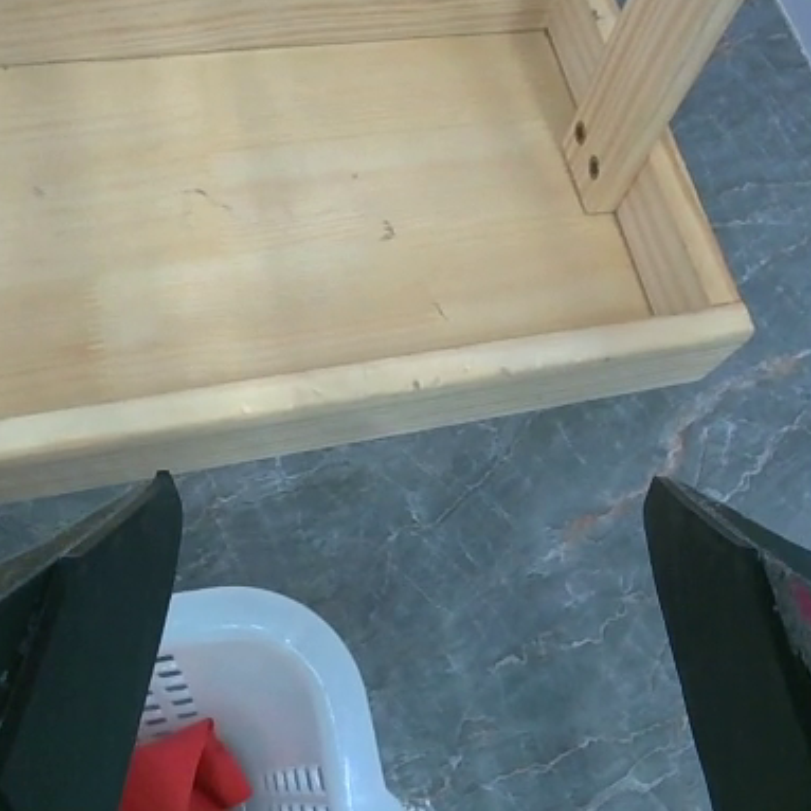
Work out how far the gripper fingertips are from the basket near (x=250, y=659). Reply in plain English.
The gap is 11.5 cm.

Work out how far the gripper fingertips are from the red garment near (x=185, y=784). Reply in plain English.
The gap is 17.1 cm.

